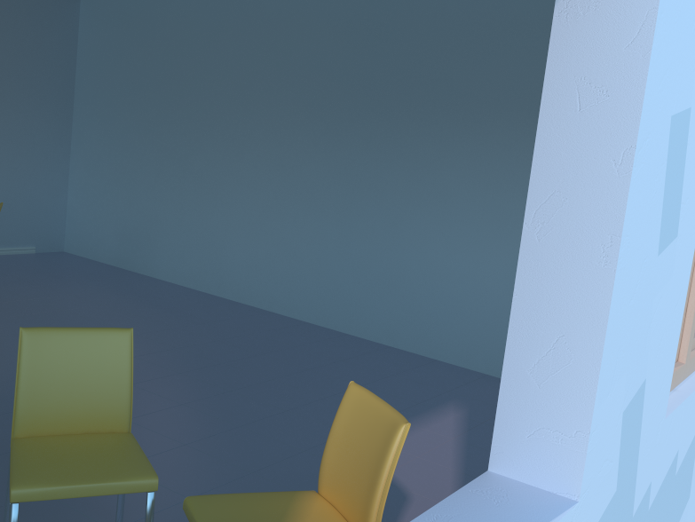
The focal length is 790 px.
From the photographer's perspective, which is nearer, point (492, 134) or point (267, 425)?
point (267, 425)

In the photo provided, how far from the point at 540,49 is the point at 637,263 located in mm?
3764

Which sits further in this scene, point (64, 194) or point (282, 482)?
point (64, 194)

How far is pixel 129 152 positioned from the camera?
7356 millimetres

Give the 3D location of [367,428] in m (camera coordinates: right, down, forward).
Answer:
(0.05, 0.45, 2.12)

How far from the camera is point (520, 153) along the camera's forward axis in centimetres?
510

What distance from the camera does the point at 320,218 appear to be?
599 centimetres

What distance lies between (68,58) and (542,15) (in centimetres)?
479

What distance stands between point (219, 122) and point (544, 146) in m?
5.32

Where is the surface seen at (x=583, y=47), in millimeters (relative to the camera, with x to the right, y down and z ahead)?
(460, -416, 1525)

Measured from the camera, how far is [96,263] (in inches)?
300

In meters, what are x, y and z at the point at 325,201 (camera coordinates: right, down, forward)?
(-0.17, -0.45, 5.96)

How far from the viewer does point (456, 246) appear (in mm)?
5300

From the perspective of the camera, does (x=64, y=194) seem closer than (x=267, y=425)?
No

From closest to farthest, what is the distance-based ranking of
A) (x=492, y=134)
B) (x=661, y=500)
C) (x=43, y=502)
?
(x=661, y=500)
(x=43, y=502)
(x=492, y=134)

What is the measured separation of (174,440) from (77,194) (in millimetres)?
5004

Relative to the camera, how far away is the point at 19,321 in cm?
518

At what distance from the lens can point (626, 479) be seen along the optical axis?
1914 mm

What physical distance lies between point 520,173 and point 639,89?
368cm

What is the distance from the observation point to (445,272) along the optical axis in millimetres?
5349

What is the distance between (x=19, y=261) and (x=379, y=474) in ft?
20.1

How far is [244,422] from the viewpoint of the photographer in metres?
3.82

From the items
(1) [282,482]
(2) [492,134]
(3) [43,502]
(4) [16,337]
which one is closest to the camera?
(3) [43,502]
